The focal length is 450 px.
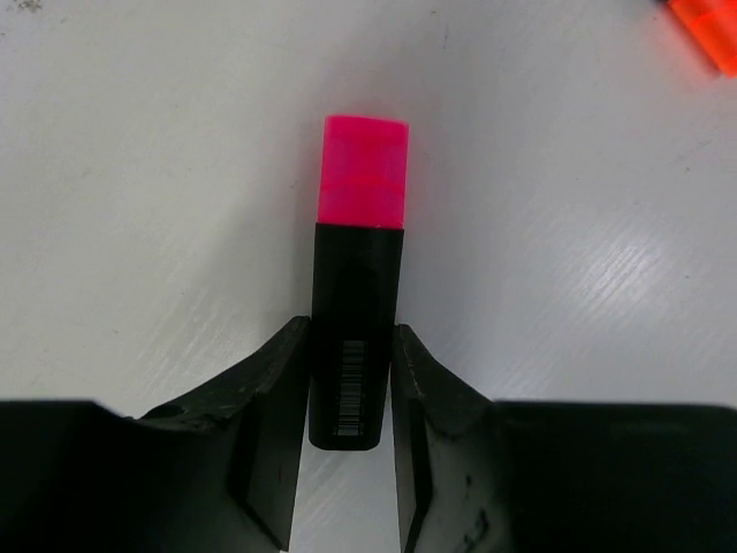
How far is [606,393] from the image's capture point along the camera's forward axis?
6.19 inches

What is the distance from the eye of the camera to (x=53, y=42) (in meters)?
0.135

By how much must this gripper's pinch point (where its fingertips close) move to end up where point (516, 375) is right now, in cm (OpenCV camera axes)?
(5.7, 1.6, 0.5)

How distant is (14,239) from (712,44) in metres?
0.224

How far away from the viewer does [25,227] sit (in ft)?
0.463

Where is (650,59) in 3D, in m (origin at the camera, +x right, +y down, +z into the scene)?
(0.091, -0.071, 0.144)

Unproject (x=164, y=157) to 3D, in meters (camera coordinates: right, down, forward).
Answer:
(-0.064, -0.039, 0.141)

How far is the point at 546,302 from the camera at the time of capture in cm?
15.2

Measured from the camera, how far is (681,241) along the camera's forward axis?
152mm

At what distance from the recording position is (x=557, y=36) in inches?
5.59

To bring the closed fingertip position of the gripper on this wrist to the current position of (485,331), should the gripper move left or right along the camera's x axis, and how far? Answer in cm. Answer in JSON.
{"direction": "right", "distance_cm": 4.5}

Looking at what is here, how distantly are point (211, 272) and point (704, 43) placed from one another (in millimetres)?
169

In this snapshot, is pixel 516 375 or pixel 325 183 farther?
pixel 516 375

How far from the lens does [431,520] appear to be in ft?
0.201

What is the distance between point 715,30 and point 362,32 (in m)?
0.106

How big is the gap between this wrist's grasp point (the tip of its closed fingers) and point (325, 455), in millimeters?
44

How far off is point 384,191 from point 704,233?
0.370ft

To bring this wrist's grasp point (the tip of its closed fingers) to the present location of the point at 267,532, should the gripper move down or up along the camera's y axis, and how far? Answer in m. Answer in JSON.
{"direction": "down", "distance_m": 0.030}

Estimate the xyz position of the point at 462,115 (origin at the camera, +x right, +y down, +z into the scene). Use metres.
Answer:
(0.030, -0.052, 0.143)

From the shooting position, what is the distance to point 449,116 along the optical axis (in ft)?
0.470

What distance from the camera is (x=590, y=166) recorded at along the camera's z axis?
147 mm

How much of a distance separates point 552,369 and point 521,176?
66 mm

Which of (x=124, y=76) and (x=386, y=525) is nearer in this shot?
(x=124, y=76)

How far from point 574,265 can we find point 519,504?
5.35 inches
